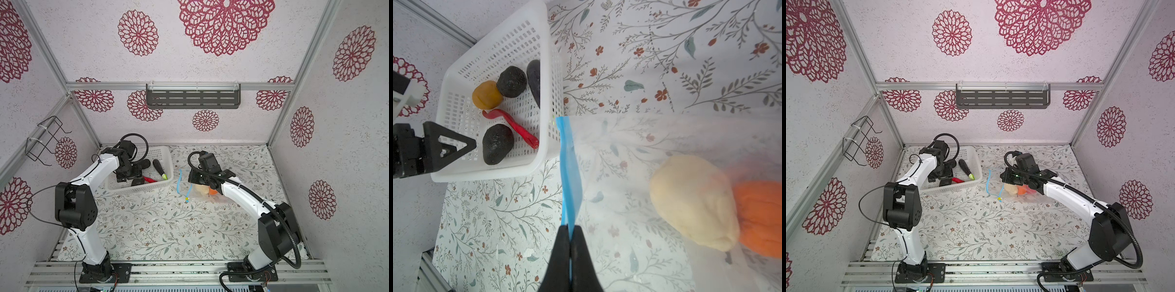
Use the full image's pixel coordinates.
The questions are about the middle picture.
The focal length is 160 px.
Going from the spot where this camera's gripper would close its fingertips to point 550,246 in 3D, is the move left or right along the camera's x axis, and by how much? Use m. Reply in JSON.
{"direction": "left", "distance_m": 0.058}

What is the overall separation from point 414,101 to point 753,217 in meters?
0.443

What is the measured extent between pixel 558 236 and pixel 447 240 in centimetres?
58.9

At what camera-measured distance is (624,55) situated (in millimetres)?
282

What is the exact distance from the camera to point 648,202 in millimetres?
239

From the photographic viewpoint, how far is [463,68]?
0.359 meters

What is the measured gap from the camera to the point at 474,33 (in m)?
0.551

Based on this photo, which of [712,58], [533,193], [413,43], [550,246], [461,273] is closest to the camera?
[712,58]

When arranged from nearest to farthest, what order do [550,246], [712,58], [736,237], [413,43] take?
[736,237]
[712,58]
[550,246]
[413,43]

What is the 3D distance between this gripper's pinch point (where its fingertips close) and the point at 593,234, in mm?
191

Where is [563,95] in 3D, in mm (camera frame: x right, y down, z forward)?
(-50, -98, 328)

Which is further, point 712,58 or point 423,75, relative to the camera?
point 423,75

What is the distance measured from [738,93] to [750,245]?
0.154m

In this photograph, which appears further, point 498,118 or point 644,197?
point 498,118

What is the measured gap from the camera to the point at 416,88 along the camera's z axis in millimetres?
226

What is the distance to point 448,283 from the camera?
0.417 metres

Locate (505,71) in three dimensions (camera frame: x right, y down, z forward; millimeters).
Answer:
(-178, -152, 332)

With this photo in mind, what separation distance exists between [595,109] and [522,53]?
0.195 metres

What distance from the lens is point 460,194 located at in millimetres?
452

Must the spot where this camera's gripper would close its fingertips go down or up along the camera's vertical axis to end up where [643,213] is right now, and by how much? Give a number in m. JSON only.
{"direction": "down", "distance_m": 0.040}

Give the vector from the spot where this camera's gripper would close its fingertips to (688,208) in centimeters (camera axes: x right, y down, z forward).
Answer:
(11.3, 1.1, 8.5)

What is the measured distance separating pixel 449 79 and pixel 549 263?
1.639 ft

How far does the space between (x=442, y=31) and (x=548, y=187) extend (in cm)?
65.2

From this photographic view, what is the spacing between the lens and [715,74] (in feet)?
0.732

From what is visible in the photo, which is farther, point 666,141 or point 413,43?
point 413,43

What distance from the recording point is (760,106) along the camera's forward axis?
202 mm

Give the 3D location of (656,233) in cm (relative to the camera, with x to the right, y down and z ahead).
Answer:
(9.0, 10.7, 22.8)
